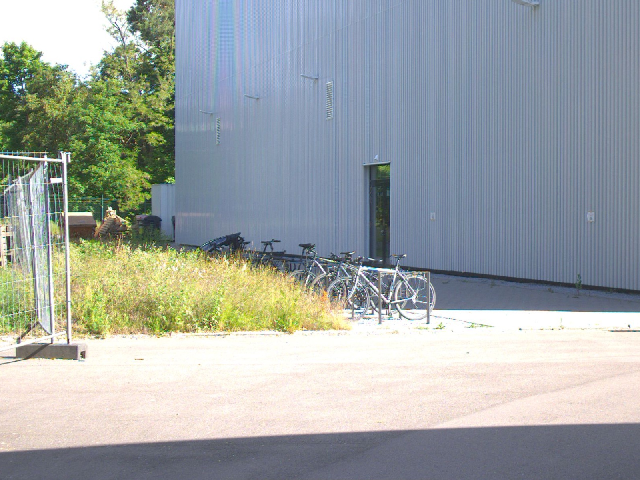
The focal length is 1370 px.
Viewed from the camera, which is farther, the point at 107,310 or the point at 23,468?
the point at 107,310

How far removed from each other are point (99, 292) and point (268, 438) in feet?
29.5

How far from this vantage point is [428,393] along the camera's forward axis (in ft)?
37.2

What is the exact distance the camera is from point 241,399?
10877 mm

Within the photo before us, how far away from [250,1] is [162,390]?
45150 mm

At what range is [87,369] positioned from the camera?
12770 mm

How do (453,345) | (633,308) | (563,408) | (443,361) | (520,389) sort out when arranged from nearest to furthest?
(563,408), (520,389), (443,361), (453,345), (633,308)

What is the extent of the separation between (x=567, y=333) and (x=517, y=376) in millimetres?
6263

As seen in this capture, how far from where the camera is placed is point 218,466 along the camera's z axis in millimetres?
8137

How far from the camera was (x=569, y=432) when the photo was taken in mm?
9456

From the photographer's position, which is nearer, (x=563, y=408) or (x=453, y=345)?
(x=563, y=408)

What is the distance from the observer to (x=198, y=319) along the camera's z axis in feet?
58.8

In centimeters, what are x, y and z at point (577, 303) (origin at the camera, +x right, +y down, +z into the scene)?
(454, 111, 2408)

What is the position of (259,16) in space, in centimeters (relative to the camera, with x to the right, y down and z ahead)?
(-241, -877, 5406)

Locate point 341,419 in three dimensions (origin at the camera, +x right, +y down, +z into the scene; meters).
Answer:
(0.15, 1.28, 9.80)

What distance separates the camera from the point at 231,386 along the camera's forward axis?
38.2 ft

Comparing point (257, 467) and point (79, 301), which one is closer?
point (257, 467)

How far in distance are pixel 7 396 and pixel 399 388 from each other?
327 centimetres

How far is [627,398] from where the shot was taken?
11316 millimetres

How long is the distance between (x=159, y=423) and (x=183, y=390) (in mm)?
1684

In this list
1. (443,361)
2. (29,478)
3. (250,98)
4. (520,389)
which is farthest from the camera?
(250,98)

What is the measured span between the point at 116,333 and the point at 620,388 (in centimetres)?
741

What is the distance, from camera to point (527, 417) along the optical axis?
10092 millimetres
